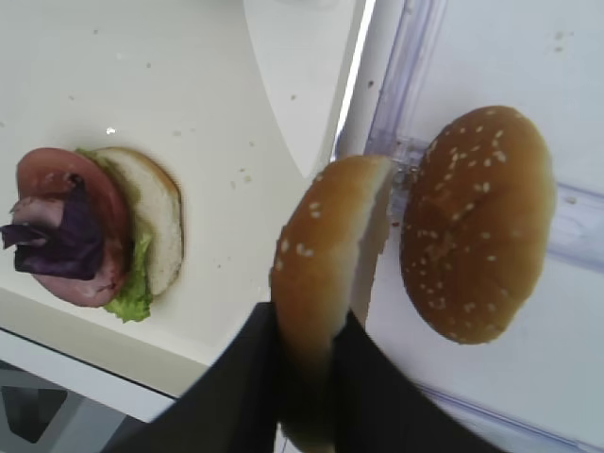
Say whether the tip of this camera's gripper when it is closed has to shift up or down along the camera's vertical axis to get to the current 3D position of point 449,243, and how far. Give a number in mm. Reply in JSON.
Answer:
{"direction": "up", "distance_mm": 22}

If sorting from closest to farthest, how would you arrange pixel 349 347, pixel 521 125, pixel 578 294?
pixel 349 347, pixel 521 125, pixel 578 294

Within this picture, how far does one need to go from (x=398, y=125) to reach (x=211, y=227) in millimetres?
116

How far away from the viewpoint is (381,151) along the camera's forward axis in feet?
0.724

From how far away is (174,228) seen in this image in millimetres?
252

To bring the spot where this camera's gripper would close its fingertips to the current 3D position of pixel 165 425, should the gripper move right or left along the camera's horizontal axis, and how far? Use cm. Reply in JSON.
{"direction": "left", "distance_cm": 2.0}

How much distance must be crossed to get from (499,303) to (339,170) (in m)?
0.070

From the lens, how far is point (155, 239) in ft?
0.825

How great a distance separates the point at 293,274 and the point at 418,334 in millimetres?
166

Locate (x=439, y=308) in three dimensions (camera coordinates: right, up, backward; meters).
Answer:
(0.047, -0.034, -0.162)

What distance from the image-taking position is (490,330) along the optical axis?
0.493ft

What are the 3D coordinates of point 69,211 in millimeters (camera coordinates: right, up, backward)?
(-112, 0, -220)

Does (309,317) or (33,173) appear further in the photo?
(33,173)

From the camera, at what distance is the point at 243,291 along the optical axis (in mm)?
266

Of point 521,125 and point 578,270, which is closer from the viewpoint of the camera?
point 521,125

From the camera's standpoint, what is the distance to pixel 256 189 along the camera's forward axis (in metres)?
0.244

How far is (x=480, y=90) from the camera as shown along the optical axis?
0.203 meters

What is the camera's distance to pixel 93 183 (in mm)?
229

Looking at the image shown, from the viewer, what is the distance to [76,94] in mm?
254

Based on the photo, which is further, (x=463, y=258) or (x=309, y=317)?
(x=463, y=258)

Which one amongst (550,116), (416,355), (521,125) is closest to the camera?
(521,125)

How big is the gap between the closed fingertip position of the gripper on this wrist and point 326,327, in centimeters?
2.0

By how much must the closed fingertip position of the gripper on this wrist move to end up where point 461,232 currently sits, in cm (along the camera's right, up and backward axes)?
(5.1, 2.6, -3.0)

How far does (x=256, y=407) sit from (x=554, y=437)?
0.235 m

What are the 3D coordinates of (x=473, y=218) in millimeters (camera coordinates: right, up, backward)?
(53, -2, -146)

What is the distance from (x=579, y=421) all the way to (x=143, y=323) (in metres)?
0.253
